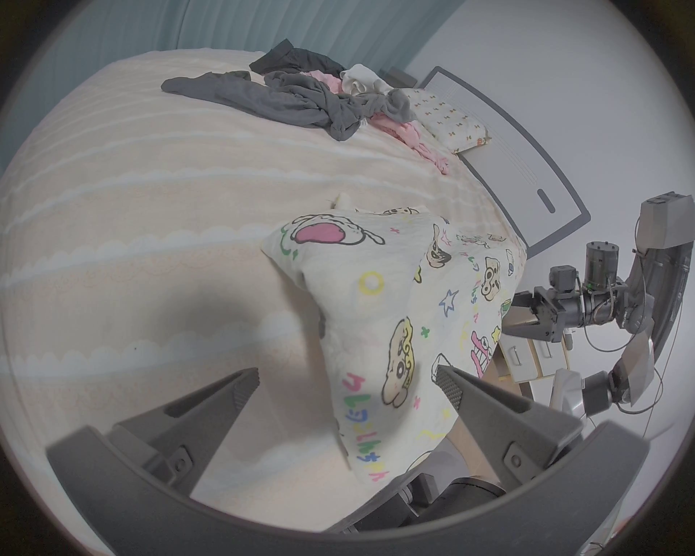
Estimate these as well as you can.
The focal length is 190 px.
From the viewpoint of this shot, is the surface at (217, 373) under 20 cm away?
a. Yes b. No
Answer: a.
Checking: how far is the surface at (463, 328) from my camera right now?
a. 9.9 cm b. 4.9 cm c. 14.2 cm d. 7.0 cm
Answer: c.
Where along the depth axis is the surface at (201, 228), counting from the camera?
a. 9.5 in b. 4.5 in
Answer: b.
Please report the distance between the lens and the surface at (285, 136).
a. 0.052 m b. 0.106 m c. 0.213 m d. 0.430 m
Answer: c.
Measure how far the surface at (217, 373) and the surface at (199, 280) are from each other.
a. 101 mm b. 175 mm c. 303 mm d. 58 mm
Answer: d.
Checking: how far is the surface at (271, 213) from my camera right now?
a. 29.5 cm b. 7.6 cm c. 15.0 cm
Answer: c.
